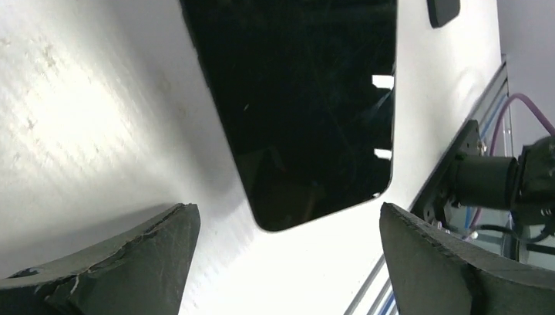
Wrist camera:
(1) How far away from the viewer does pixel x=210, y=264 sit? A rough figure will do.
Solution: 17 centimeters
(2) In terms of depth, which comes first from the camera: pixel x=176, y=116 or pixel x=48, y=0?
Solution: Pixel x=48, y=0
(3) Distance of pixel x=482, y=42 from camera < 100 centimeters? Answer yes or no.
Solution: Yes
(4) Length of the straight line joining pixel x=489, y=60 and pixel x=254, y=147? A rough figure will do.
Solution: 50 centimeters
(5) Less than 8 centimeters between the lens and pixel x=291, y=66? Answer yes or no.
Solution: No
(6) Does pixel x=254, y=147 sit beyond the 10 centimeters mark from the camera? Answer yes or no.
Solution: Yes
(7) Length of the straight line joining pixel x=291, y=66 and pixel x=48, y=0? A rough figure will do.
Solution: 9 centimeters
